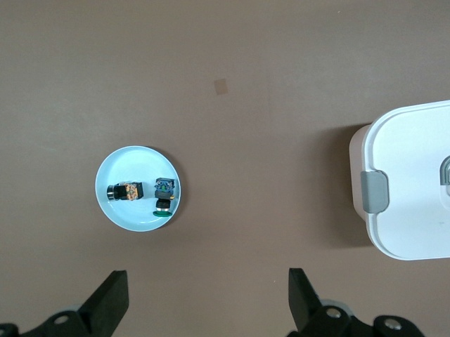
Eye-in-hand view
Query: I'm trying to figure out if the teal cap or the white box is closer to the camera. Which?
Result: Measured from the camera, the closer of the teal cap and the white box is the white box.
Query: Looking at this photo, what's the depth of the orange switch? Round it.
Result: In this image, the depth of the orange switch is roughly 56 cm.
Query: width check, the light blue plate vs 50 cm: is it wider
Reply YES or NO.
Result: NO.
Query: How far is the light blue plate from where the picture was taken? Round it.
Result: Along the camera's viewing axis, the light blue plate is 58 cm out.
